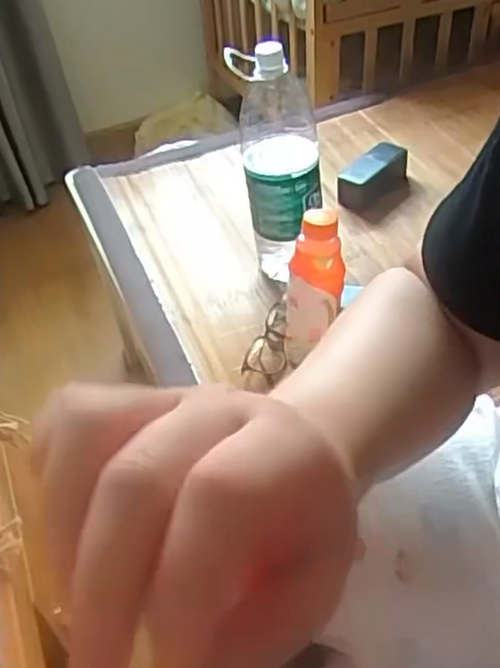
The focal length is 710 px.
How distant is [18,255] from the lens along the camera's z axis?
169.0 cm

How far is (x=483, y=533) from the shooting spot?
0.511 meters

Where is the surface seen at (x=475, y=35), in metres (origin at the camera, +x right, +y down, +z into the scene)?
(0.466, -0.617, 1.465)

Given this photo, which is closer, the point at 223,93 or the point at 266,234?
the point at 266,234

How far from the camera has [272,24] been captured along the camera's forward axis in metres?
1.603

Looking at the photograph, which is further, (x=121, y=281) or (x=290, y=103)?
(x=290, y=103)

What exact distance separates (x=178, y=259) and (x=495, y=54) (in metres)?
0.889

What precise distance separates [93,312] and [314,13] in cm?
79.1

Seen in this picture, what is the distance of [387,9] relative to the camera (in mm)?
1382

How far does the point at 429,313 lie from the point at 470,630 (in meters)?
0.255

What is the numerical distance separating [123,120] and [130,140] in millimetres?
73

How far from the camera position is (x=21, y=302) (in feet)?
5.131

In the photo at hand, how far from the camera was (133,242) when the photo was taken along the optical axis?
1.086 meters

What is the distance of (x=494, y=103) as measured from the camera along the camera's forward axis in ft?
4.107

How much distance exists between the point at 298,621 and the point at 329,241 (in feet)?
2.022

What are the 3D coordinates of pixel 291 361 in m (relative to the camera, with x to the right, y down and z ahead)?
(0.052, 0.035, 0.887)

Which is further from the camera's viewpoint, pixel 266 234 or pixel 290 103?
pixel 290 103

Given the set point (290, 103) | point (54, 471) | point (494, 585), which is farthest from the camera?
point (290, 103)

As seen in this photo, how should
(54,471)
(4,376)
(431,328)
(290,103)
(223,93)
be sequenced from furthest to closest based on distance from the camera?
(223,93) → (290,103) → (4,376) → (431,328) → (54,471)

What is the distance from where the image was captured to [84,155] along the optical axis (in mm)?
2065

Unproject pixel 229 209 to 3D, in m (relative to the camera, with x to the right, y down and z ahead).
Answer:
(-0.034, -0.207, 1.180)

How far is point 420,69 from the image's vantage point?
1.469 meters

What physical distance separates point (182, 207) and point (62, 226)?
0.845 metres
